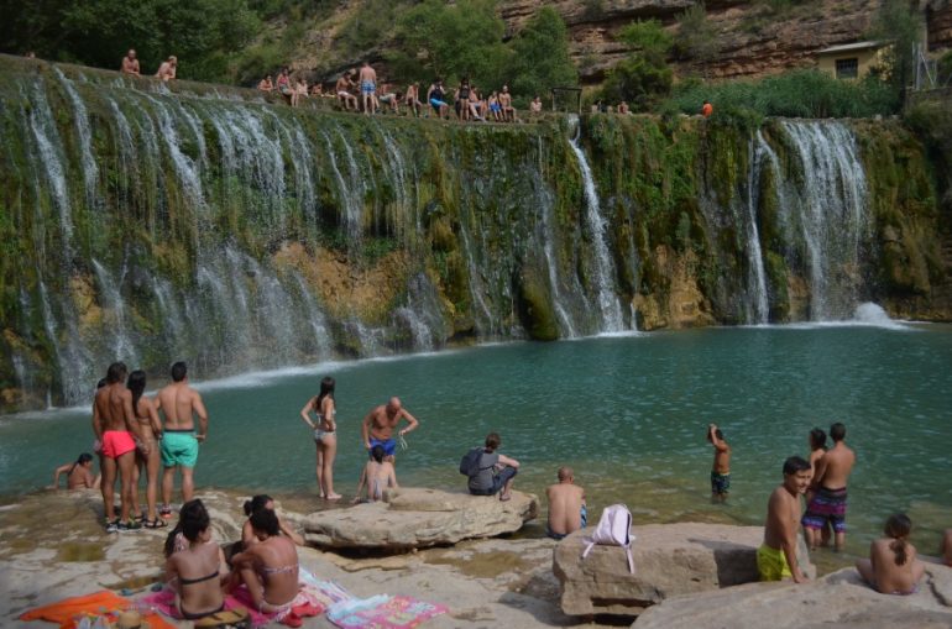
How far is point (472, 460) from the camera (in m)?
9.797
